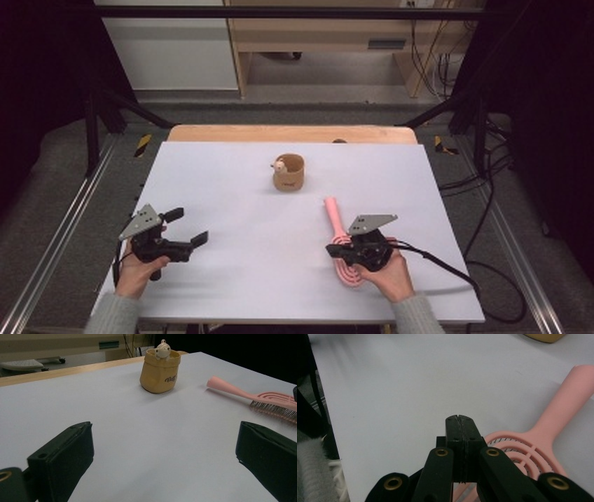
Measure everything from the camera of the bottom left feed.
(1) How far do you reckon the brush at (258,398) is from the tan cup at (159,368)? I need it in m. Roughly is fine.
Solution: My estimate is 0.22 m.
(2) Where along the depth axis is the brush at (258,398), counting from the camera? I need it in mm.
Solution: I'd say 317 mm.
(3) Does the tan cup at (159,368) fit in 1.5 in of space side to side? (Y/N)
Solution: N
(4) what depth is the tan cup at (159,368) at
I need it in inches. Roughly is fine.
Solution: The depth is 12 in.
